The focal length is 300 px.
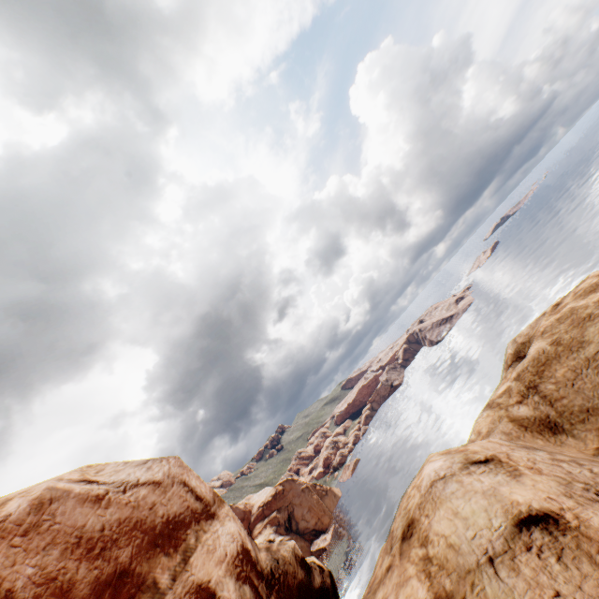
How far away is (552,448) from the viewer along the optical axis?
3326 millimetres

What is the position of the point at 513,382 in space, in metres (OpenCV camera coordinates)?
(3.56, 1.38, 4.99)

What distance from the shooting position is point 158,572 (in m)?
2.73

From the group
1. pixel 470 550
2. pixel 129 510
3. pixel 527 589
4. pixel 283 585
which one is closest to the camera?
pixel 527 589

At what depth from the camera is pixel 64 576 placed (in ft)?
7.98

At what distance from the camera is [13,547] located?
2459 mm

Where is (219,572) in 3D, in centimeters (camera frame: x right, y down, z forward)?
(-79, 268, 294)

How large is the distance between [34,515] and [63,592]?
0.77 m

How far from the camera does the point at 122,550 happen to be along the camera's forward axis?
274 cm

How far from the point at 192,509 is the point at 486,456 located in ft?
11.2

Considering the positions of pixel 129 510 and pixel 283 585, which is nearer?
pixel 129 510

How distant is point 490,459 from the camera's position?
3154 millimetres

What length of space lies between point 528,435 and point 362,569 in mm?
79050

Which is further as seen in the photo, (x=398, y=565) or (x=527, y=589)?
(x=398, y=565)

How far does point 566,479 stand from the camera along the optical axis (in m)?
2.56

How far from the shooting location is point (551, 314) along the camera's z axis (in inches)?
205

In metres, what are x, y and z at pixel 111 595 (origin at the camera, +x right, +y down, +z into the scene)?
(-1.52, 2.40, 2.43)

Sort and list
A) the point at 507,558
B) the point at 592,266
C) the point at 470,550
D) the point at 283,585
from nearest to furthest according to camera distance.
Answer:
the point at 507,558, the point at 470,550, the point at 283,585, the point at 592,266

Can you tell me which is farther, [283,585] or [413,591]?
[283,585]

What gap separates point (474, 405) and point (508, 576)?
273 feet

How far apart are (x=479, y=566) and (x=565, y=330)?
12.7ft

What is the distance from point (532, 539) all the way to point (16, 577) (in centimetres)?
385

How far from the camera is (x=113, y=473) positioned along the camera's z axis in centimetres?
374
